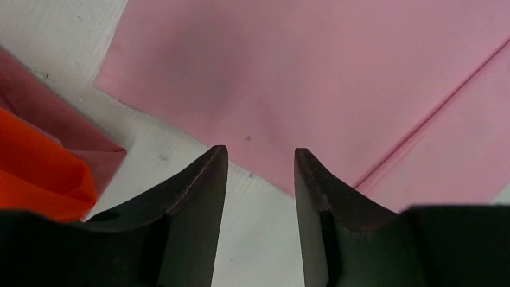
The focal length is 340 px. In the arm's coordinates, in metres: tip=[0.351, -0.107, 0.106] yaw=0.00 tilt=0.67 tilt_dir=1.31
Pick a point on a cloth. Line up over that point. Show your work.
Cloth: at (342, 32)
Where the gripper would land: (239, 112)
Offset right in the picture: about 0.070 m
Offset up in the picture: about 0.054 m
Picture right, in the arm's axes = (cos(yaw), sin(yaw)) = (cos(0.00), sin(0.00)) = (1.000, 0.000)
Picture up, in the arm's axes = (-sin(yaw), cos(yaw)) = (0.000, 1.000)
Move = offset right * picture right + offset up * picture up = 0.070 * (1.000, 0.000) + 0.054 * (0.000, 1.000) = (0.070, 0.054) m
Goal = tip + move = (0.351, -0.107) + (0.070, 0.054) = (0.421, -0.053) m
Length of the move = sqrt(0.070^2 + 0.054^2) = 0.088 m
Lined up before the move (within 0.02 m)? 0.088 >= 0.02, so no
